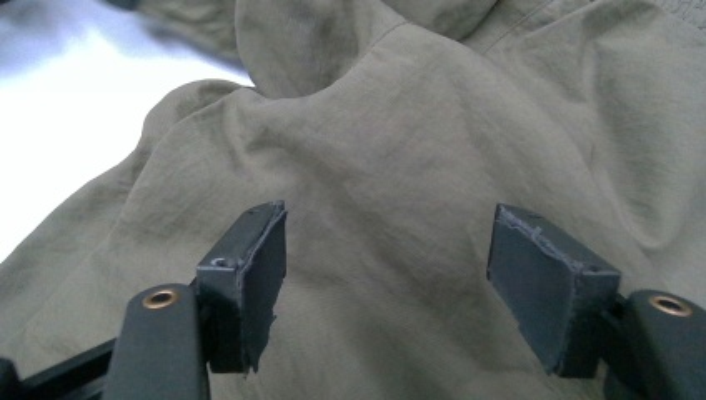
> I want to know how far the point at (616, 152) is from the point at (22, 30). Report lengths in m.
0.367
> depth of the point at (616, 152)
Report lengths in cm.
16.2
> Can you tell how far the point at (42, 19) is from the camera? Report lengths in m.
0.253
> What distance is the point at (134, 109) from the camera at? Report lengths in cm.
20.2
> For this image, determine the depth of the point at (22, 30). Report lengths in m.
0.246
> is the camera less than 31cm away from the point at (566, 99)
yes
